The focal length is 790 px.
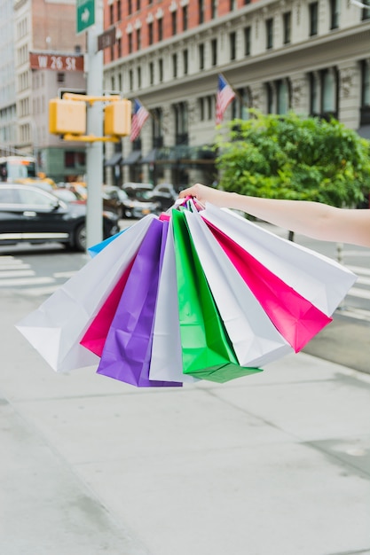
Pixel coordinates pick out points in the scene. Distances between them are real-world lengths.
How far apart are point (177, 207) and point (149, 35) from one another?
198 feet

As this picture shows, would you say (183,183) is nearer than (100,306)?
No

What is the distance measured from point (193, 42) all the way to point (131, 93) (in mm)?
11897

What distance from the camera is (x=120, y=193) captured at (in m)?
39.0

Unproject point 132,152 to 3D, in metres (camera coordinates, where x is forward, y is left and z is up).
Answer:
(66.31, 4.37, 10.48)

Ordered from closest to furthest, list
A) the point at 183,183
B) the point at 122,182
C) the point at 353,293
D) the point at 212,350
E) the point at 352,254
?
the point at 212,350 → the point at 353,293 → the point at 352,254 → the point at 183,183 → the point at 122,182

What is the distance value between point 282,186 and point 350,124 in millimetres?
30353

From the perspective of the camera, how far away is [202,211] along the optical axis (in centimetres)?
297

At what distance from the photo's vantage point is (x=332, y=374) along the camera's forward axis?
25.7 feet

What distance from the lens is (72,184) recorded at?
4303 centimetres

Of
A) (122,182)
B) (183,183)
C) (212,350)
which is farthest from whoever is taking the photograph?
(122,182)

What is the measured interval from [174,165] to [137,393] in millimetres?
49572

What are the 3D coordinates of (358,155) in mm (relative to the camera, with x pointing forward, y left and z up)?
(11320, -2479, 1739)

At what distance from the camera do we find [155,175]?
59531 millimetres

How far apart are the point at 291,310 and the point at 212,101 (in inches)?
2031

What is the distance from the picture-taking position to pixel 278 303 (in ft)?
9.21

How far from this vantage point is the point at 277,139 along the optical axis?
11.4 meters

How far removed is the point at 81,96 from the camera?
36.8 feet

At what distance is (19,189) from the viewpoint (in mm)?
20672

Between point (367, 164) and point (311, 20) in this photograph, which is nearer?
point (367, 164)

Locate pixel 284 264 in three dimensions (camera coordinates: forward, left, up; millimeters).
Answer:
(2855, -357, 46)

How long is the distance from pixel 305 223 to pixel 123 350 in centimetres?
79

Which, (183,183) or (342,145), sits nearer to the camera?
(342,145)
